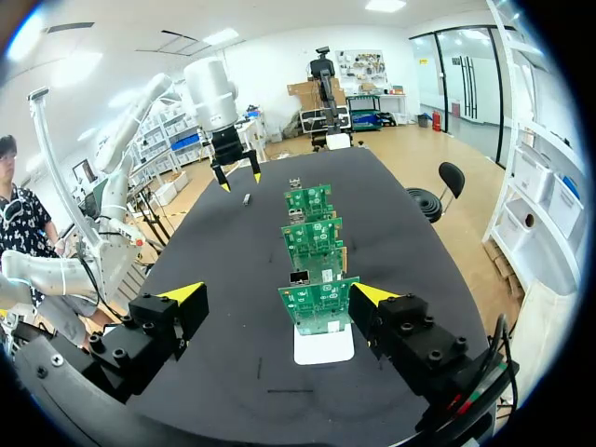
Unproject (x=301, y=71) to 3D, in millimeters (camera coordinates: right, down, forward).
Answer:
(302, -2755, 2958)

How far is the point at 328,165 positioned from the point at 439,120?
4092mm

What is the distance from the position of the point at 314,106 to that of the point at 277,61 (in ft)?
3.840

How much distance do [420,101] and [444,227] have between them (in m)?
3.892

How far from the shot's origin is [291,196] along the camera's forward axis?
0.893ft

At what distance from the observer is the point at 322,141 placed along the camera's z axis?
8.875 feet

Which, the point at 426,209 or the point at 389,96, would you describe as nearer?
the point at 426,209

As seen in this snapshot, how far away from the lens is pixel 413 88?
9.657 ft

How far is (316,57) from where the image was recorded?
2.761 meters

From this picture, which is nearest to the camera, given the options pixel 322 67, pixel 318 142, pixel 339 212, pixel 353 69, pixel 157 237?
pixel 339 212

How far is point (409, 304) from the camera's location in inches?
2.46

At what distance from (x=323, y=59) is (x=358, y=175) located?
2116 mm

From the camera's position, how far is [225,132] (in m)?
0.450

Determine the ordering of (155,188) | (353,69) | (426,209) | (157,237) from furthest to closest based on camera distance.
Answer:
(155,188)
(353,69)
(157,237)
(426,209)

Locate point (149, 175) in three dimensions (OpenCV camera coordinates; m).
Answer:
(-3.720, -1.140, 4.377)

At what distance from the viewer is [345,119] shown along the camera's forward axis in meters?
3.061

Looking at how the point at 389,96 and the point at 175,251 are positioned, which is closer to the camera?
the point at 175,251

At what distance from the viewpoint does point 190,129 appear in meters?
3.719

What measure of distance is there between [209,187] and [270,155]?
247.7 centimetres

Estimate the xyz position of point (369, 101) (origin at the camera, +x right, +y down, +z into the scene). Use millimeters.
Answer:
(1688, -2317, 3201)

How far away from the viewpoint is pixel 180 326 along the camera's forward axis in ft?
0.220

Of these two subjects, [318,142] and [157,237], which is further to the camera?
[318,142]

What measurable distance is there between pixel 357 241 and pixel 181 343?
35.1 cm
